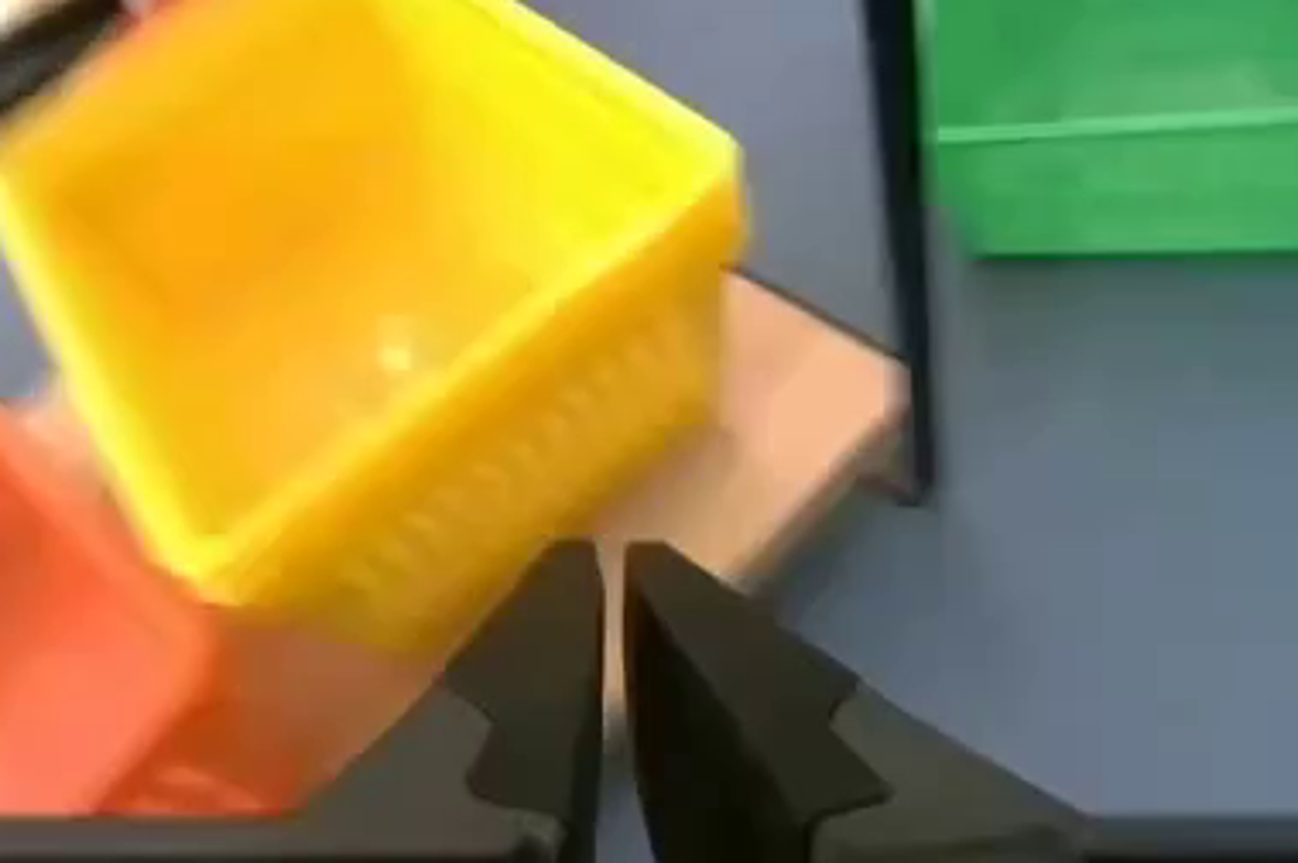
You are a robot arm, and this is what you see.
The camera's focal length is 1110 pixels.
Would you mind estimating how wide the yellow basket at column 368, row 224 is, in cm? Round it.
Probably around 11 cm.
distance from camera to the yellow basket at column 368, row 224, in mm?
Approximately 301 mm.
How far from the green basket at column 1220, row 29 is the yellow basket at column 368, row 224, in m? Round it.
Close to 0.25 m.
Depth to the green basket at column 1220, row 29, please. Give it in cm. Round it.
Its depth is about 31 cm.
